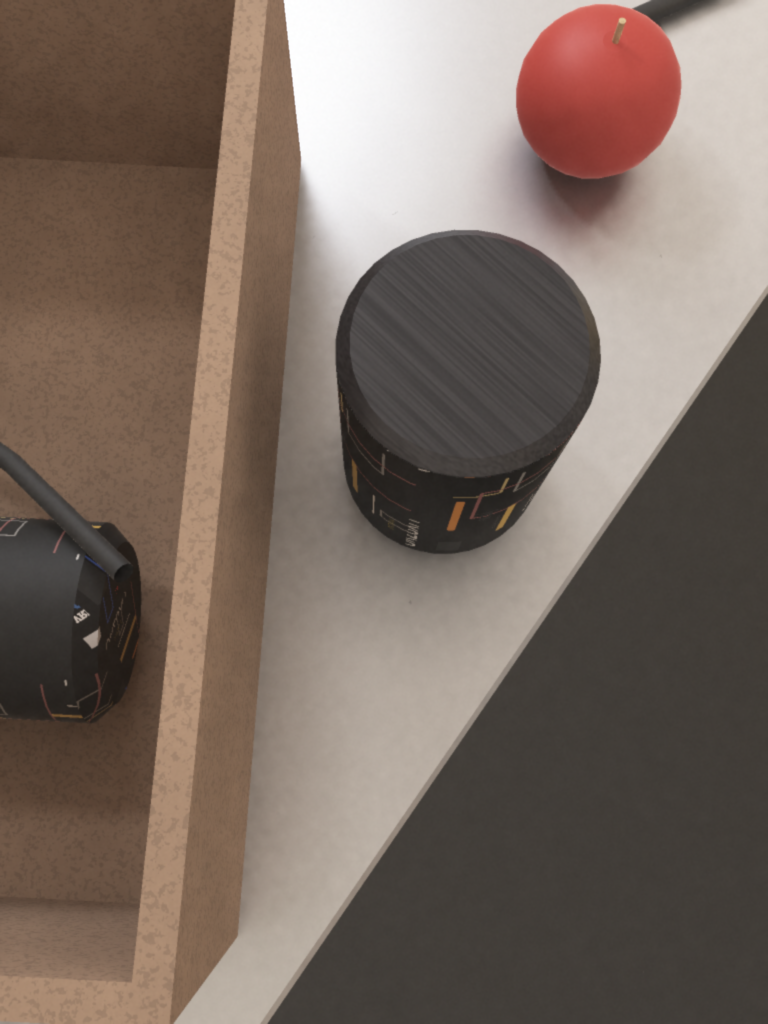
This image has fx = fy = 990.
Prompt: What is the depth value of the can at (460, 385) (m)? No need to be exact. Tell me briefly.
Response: About 0.27 meters from the camera.

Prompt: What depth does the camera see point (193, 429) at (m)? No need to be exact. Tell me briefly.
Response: 0.25 meters from the camera.

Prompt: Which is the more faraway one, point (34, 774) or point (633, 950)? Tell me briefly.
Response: The farther one is point (633, 950).

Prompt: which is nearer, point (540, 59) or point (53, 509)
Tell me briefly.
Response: point (53, 509)

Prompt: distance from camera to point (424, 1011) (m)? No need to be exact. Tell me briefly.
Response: 1.10 meters or so.

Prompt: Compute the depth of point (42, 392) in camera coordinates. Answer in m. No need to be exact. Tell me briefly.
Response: Its depth is about 0.38 meters.

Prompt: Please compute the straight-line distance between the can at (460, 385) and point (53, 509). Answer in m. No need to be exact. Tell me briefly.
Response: Close to 0.13 meters.

